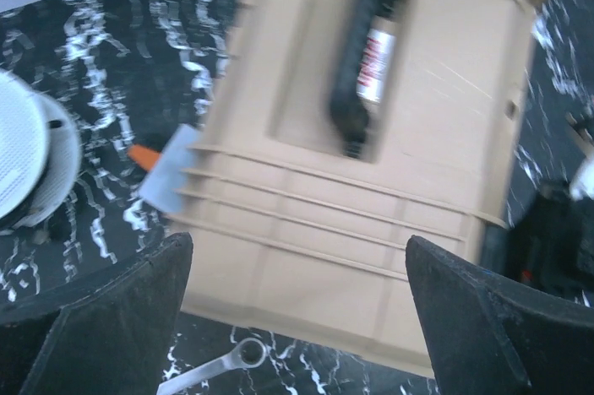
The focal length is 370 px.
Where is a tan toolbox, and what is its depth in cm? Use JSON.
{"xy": [302, 215], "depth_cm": 25.7}
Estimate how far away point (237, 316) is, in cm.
25.7
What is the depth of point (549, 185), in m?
0.299
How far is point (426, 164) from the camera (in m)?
0.260
